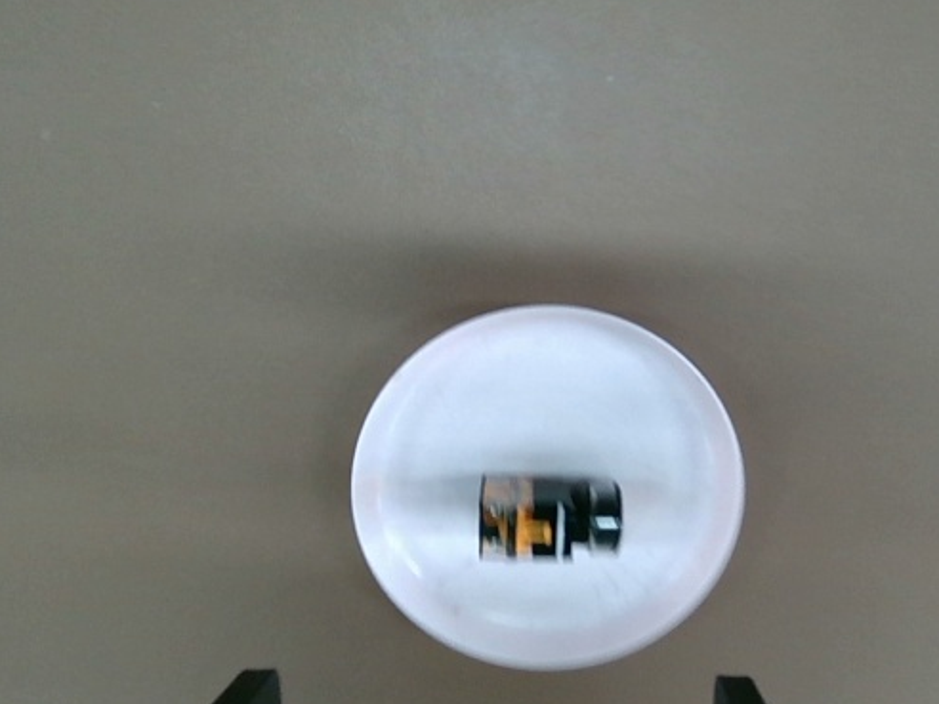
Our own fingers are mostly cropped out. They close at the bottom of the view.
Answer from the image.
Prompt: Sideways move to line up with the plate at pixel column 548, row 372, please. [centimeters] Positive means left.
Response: -1.1

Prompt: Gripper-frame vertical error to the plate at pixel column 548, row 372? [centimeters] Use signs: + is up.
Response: 6.2

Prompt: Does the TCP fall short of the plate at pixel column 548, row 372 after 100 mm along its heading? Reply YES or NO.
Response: YES

